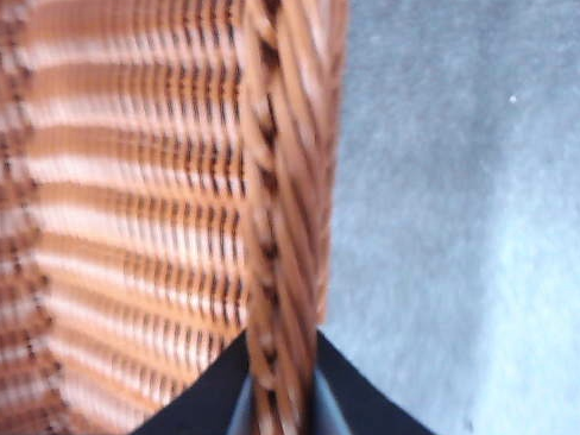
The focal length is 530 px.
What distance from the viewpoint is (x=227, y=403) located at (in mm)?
89

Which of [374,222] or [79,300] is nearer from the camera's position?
[374,222]

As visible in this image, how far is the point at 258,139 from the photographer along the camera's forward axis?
9.7 centimetres

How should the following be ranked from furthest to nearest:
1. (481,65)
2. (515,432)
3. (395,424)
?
1. (515,432)
2. (481,65)
3. (395,424)

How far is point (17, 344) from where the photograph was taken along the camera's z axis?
21.6 cm

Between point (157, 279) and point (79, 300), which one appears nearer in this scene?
point (157, 279)

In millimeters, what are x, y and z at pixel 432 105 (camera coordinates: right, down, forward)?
(44, -35, 167)

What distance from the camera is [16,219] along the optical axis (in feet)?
0.695

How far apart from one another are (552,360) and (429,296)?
1.66 inches

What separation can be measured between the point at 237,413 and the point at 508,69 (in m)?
0.125

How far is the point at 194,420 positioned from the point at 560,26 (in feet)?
0.458

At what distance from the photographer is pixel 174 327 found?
0.180 metres

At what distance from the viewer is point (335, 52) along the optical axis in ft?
0.312

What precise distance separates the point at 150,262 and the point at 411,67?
10.6 centimetres

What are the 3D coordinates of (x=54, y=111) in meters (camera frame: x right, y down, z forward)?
(-0.087, -0.039, 0.199)

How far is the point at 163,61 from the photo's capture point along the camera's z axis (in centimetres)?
16.6

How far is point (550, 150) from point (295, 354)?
10.4 cm

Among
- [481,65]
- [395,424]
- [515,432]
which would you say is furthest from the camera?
[515,432]

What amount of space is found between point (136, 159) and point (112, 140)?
0.042 ft

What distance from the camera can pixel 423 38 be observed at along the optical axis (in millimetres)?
163

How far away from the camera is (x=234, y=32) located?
0.501 ft

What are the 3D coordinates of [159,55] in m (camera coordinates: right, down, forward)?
(-0.040, -0.050, 0.167)
